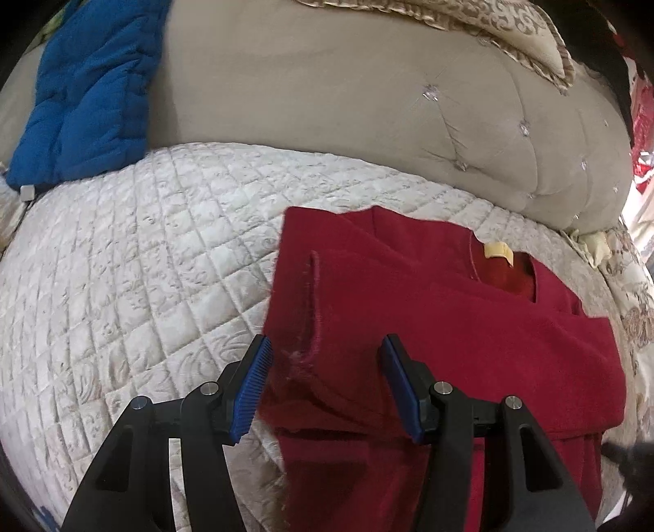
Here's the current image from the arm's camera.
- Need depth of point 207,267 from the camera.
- About 0.19 meters
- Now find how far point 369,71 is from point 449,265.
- About 0.27 meters
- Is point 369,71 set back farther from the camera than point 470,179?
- Nope
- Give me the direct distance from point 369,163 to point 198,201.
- About 0.23 meters
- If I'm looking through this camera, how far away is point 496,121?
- About 0.25 meters
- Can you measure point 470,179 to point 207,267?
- About 0.38 meters
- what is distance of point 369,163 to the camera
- About 0.33 meters
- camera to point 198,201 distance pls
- About 0.23 meters
